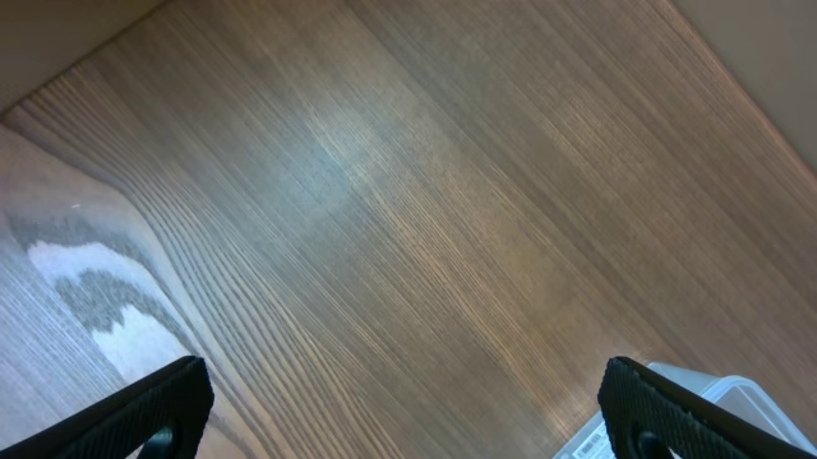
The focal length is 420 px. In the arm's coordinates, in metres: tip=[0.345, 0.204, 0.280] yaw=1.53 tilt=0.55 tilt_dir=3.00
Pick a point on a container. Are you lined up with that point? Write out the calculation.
Container: pixel (733, 393)
Where the gripper would land: (387, 296)
Offset right in the image ~ 0.266 m
Offset up in the image ~ -0.067 m
Image right, in the arm's axes = (cos(yaw), sin(yaw)) = (cos(1.53), sin(1.53)) = (0.041, 0.999)
Image up, in the arm's axes = (-sin(yaw), cos(yaw)) = (-0.999, 0.041)
Move = offset right * image right + offset up * image up = 0.266 * (0.041, 0.999) + (-0.067) * (-0.999, 0.041) = (0.078, 0.263) m
New position = tip + move = (0.345, 0.204) + (0.078, 0.263) = (0.423, 0.467) m
Length of the move = sqrt(0.078**2 + 0.263**2) = 0.274 m
Lined up (within 0.02 m)? 0.274 >= 0.02, so no
